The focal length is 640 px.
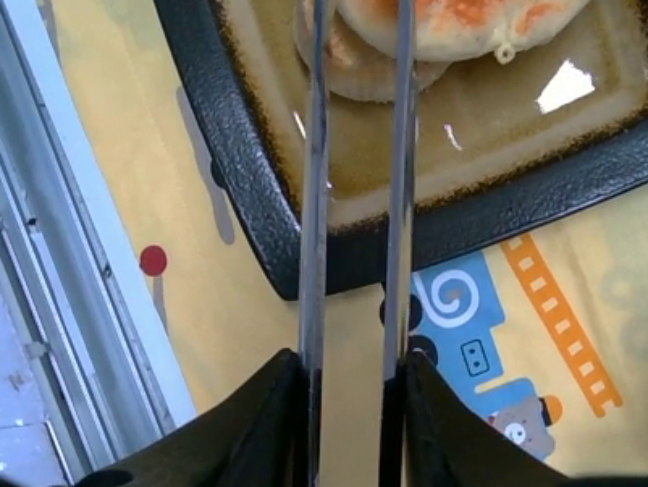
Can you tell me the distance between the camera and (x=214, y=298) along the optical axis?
29.5cm

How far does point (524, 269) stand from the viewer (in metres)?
0.26

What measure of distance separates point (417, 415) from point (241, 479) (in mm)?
31

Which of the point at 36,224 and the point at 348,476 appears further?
the point at 36,224

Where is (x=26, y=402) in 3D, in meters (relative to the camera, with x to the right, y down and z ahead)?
(-0.144, 0.077, 0.314)

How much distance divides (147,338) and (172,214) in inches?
2.35

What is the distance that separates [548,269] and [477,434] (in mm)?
184

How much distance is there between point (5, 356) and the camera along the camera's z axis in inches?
12.42

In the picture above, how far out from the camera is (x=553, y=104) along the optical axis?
0.25 m

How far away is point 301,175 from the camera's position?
27.0 centimetres

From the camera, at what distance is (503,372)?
10.45 inches

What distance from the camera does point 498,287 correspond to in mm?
265

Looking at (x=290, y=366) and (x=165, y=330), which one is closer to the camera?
(x=290, y=366)

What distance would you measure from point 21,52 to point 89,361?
0.15 meters

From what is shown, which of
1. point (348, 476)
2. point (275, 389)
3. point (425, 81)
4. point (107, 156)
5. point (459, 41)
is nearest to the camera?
point (275, 389)

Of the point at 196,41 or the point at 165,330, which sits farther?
the point at 165,330

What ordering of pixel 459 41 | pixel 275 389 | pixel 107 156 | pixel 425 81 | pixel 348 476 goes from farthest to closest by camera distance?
pixel 107 156
pixel 348 476
pixel 425 81
pixel 459 41
pixel 275 389

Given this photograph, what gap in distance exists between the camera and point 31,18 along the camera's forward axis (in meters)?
0.31

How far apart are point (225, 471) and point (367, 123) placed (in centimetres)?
20.6

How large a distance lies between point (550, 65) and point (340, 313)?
0.443ft

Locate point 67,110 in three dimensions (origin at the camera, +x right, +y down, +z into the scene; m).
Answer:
(-0.118, -0.061, 0.309)

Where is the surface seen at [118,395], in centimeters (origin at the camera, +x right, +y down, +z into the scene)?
(-9.8, 7.3, 30.7)

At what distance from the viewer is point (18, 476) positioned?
316 mm
